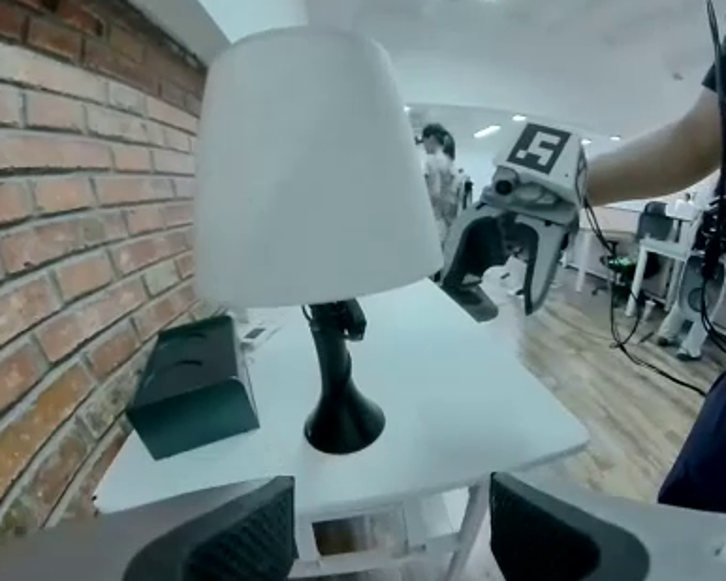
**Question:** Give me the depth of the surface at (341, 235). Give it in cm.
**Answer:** ~16.8 centimeters.

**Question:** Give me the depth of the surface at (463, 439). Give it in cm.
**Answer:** ~28.0 centimeters.

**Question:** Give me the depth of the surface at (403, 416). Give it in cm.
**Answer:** ~33.0 centimeters.

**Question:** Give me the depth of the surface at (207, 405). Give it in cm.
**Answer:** ~30.0 centimeters.

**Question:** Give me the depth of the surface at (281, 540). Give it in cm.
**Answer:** ~6.5 centimeters.

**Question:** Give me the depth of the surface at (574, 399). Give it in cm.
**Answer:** ~130.0 centimeters.

